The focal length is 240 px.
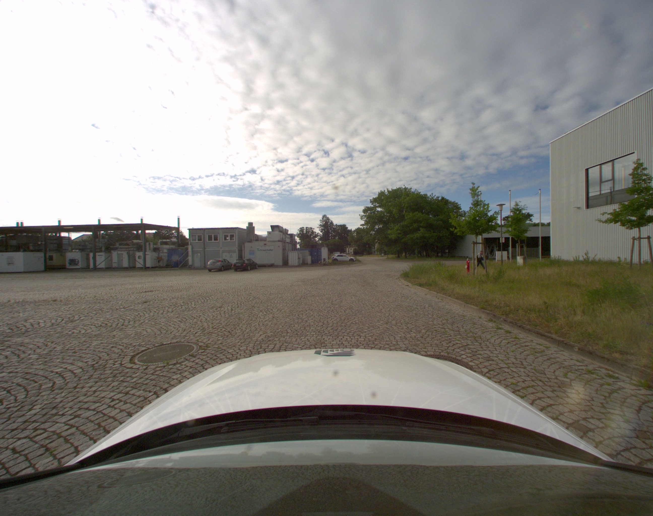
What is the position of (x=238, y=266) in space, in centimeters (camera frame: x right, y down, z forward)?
(-1074, 118, 2821)

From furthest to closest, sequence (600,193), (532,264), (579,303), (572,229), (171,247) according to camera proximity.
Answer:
(171,247) → (572,229) → (600,193) → (532,264) → (579,303)

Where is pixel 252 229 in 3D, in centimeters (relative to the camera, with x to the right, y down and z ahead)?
(-1166, -390, 3627)

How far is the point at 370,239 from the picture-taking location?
62508 mm

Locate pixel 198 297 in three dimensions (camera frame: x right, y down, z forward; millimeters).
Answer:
(-4932, 1510, 9072)

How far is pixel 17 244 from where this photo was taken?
39.4 meters

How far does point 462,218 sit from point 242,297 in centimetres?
1243

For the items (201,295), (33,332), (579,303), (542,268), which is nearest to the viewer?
(33,332)

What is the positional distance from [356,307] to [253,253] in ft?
102

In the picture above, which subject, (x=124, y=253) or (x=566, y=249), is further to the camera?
(x=124, y=253)

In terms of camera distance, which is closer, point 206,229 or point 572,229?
point 572,229

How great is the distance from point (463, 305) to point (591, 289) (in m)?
3.43

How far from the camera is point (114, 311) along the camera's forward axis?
23.2 ft

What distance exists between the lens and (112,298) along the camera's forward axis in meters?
9.40

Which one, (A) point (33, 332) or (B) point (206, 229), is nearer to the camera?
(A) point (33, 332)

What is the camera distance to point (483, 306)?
6459 millimetres

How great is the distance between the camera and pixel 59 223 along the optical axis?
4639 centimetres

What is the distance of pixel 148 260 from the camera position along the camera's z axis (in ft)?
128

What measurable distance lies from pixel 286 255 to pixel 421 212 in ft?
108

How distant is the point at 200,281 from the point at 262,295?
7972 mm

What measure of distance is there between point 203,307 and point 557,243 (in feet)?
124

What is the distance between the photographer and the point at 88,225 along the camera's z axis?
37022 millimetres

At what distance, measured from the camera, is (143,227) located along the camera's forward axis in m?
37.2
